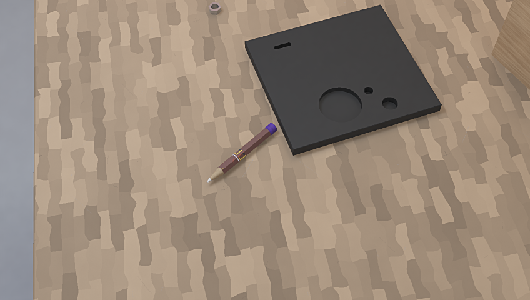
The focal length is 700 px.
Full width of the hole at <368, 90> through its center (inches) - 0.4 inches
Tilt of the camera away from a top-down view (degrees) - 33°
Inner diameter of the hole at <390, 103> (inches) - 0.6 inches
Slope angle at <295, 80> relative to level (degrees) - 0°
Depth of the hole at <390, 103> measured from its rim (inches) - 0.3 inches
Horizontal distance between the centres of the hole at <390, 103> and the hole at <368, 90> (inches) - 1.1 inches
